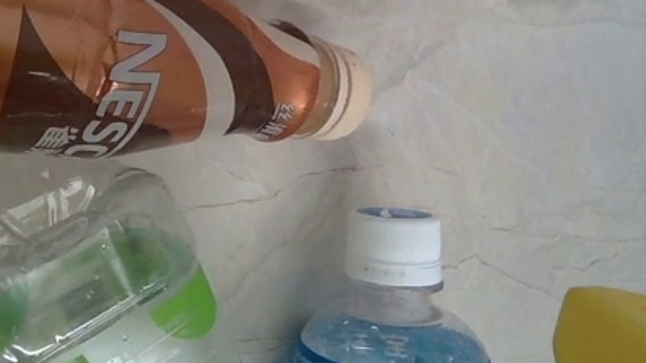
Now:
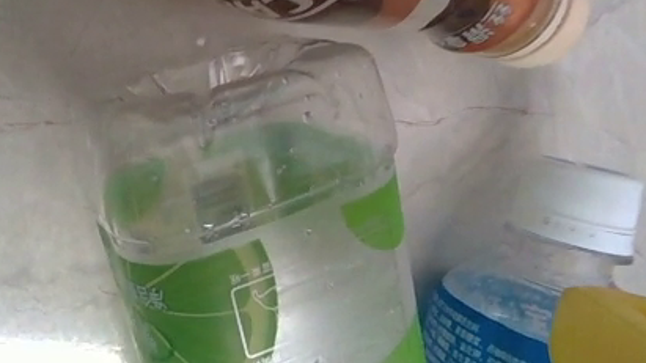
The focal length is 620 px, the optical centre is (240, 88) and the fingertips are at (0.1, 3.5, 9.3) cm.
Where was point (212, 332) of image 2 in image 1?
out of view
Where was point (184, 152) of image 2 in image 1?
[7, 297]
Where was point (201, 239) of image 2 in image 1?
out of view
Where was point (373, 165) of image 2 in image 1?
[172, 272]
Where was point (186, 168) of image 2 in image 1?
[9, 310]
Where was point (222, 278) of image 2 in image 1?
out of view
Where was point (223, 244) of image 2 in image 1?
out of view
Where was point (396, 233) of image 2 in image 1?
[207, 320]
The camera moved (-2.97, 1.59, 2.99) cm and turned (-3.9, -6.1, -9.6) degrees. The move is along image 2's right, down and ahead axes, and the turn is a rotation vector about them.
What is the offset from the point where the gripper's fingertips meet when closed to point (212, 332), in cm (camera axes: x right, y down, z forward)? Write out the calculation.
In image 1: out of view, so can't triangulate
Depth by eye ≈ 10.3 cm
Right of the camera = (x - centre x) * depth / focal length = (212 - 240) * 10.3 / 620 = -0.5 cm
Down from the camera = (y - centre y) * depth / focal length = (332 - 88) * 10.3 / 620 = 4.1 cm
Offset = (right, down, depth) - fingertips = (-0.5, 4.1, 10.3) - (0.1, 3.5, 9.3) = (-0.6, 0.6, 1.0) cm
Between the fingers? maybe
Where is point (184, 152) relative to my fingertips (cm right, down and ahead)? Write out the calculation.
In image 1: (7, 297)
Lens distortion: small
Corrected for the turn = (7, 297) rotated by (3.9, 6.1, 9.6) degrees = (57, 211)
Parallax in x = 57 - 184 = -127 px
Pixels from centre = 57 - 240 = -183 px
Depth = (focal length * move right - pixels from centre * move ahead) / parallax = (620 * (-2.97) - (-183) * 2.99) / (-127) = (-1841.4 - (-547.17)) / (-127) = -1294.23 / (-127) = 10.2 cm
Right of the camera = (x - centre x) * depth / focal length = (184 - 240) * 10.2 / 620 = -0.9 cm
Down from the camera = (y - centre y) * depth / focal length = (152 - 88) * 10.2 / 620 = 1.1 cm
Offset = (right, down, depth) - fingertips = (-0.9, 1.1, 10.2) - (0.1, 3.5, 9.3) = (-1.0, -2.4, 0.9) cm
Between the fingers? no
